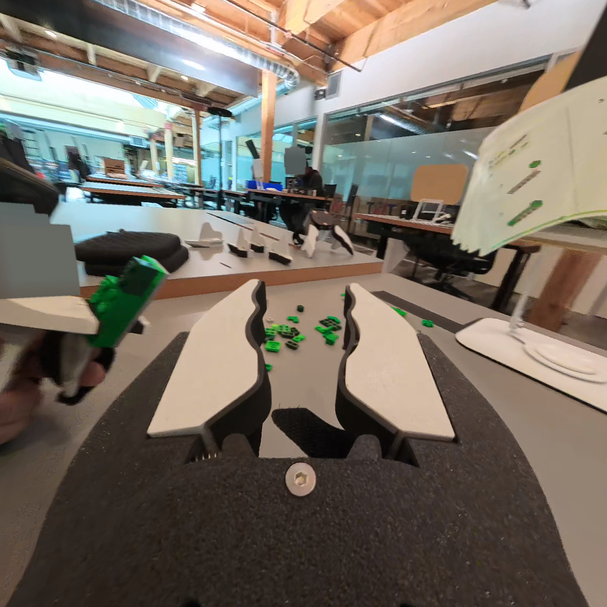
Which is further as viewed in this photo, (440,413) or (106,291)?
(106,291)

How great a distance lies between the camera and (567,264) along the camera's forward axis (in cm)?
179.6

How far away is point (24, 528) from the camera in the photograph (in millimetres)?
130

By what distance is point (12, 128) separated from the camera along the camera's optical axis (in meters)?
2.510

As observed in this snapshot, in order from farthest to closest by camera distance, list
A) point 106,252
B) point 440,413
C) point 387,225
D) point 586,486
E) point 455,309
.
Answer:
1. point 387,225
2. point 455,309
3. point 106,252
4. point 586,486
5. point 440,413

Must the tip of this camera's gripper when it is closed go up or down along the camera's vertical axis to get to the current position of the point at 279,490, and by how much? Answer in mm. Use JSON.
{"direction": "down", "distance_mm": 45}

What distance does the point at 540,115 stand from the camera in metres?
0.324

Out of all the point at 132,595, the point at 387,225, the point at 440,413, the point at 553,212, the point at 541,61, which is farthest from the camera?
the point at 541,61

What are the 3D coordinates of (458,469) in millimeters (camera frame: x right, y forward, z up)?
(33, 55, -36)

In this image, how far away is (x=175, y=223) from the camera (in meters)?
0.908

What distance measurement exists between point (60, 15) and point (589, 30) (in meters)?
5.802

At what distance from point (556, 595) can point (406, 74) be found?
5.348m

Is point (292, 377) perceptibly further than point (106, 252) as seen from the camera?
No

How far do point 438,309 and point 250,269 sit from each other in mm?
365

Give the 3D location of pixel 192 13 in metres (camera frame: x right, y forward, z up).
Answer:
(-1.469, 3.376, 3.846)

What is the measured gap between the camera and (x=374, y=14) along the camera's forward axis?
12.617 feet

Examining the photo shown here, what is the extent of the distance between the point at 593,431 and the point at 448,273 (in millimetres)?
2364

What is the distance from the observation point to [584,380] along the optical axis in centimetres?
30.3

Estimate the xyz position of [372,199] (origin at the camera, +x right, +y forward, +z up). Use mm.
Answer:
(1296, 4798, 1951)

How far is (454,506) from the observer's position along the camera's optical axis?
0.151ft

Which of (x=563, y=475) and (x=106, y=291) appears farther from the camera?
(x=563, y=475)

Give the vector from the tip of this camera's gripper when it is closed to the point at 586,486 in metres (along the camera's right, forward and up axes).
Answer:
(0.204, 0.041, -0.142)

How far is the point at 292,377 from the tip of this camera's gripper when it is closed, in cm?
14.4

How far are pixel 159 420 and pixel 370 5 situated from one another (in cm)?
572.9

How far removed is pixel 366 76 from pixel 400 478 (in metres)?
5.913

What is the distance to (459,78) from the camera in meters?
3.292

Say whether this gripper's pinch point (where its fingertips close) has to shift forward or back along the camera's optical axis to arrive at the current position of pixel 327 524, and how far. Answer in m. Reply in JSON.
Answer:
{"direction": "back", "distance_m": 0.100}
